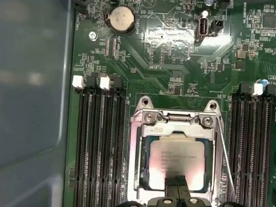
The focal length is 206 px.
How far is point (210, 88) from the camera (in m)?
0.170
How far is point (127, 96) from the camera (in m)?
0.170
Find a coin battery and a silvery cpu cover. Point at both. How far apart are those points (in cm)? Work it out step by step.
Coin battery: pixel (120, 18), depth ≈ 16.4 cm
Silvery cpu cover: pixel (173, 124), depth ≈ 16.3 cm
Gap in the image plane ≈ 9.5 cm
Depth gap = 16.4 − 16.3 = 0.1 cm
Distance = √(gap in the image plane² + depth gap²) = √(9.5² + 0.1²) = 9.5 cm
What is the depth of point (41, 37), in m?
0.131
